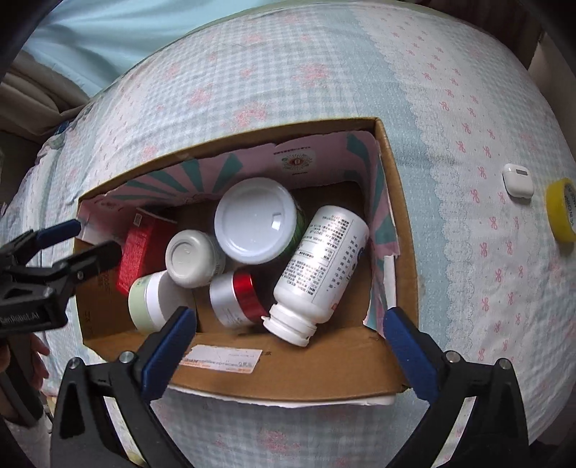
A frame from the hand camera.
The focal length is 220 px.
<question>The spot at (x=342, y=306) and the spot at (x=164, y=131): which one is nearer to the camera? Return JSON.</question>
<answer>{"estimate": "spot at (x=342, y=306)"}</answer>
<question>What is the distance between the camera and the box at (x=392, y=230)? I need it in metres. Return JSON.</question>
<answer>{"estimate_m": 0.114}</answer>
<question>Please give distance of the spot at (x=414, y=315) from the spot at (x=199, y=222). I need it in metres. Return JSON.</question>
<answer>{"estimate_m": 0.218}</answer>
